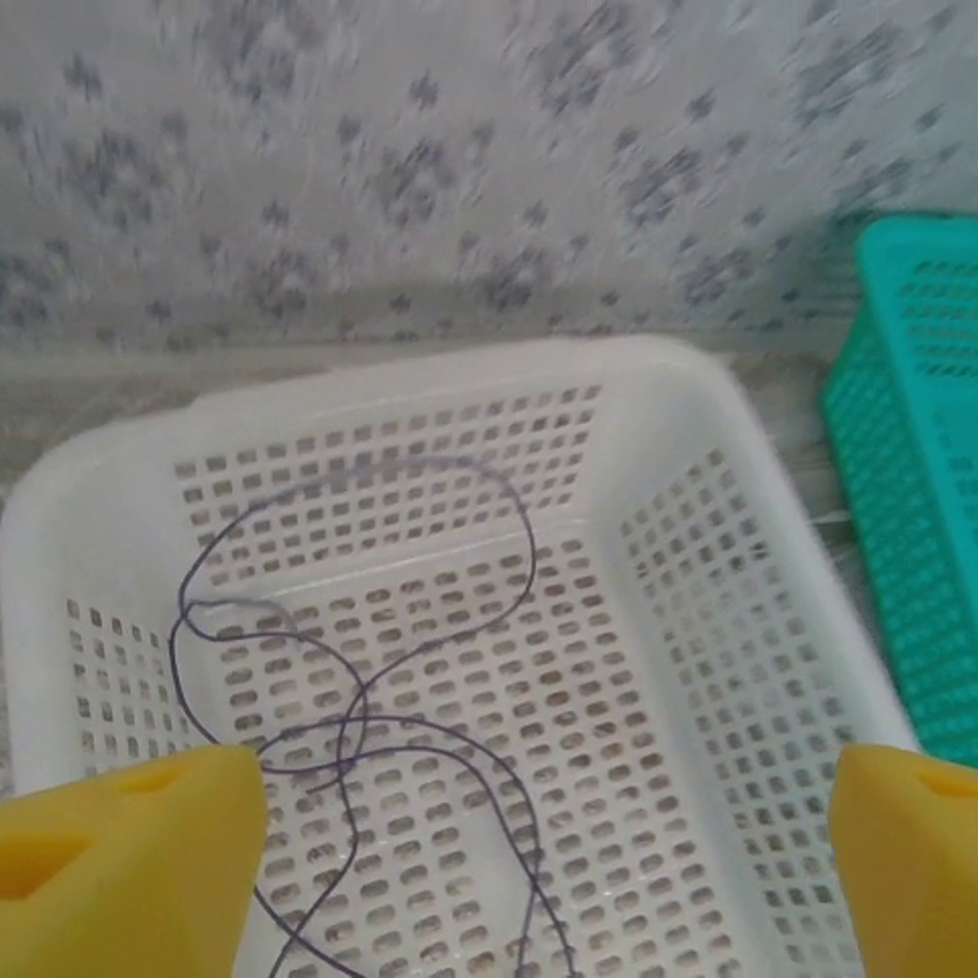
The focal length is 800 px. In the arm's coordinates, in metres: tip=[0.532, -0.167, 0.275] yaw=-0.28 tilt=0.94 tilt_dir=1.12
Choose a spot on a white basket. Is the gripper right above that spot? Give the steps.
White basket: pixel (681, 677)
Spot straight below the gripper: (402, 863)
Error right in the image ≈ 0.116 m
Error up in the image ≈ 0.076 m
Image right, in the arm's axes = (cos(yaw), sin(yaw)) = (cos(-0.28), sin(-0.28)) = (0.961, -0.276)
Image up, in the arm's axes = (-sin(yaw), cos(yaw)) = (0.276, 0.961)
Move = error right × image right + error up × image up = 0.116 × (0.961, -0.276) + 0.076 × (0.276, 0.961) = (0.132, 0.041) m
Goal = tip + move = (0.532, -0.167) + (0.132, 0.041) = (0.664, -0.126) m
Distance to move = √(0.132² + 0.041²) = 0.138 m
Lined up (within 0.02 m)? 0.138 ≥ 0.02, so no
